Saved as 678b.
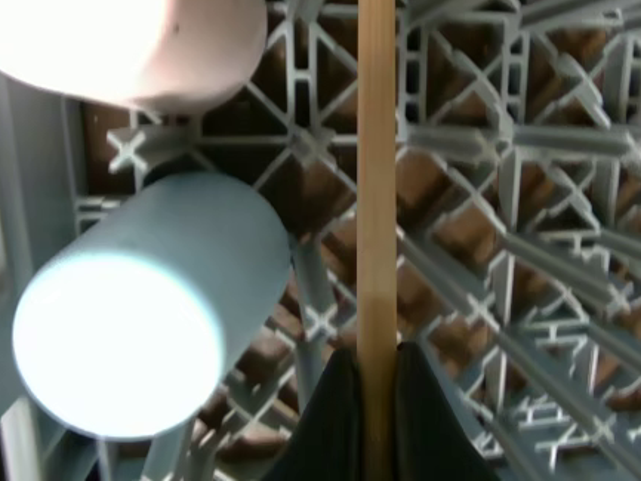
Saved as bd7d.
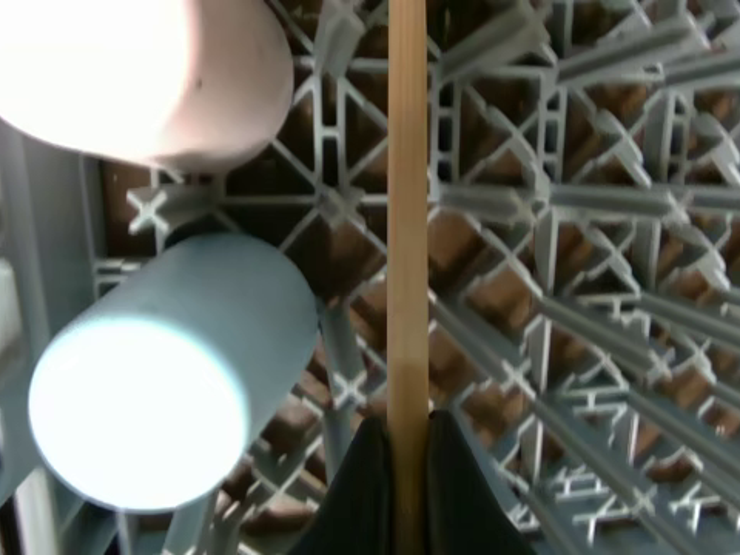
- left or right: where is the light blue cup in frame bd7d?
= left
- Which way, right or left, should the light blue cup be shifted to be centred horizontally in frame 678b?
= right
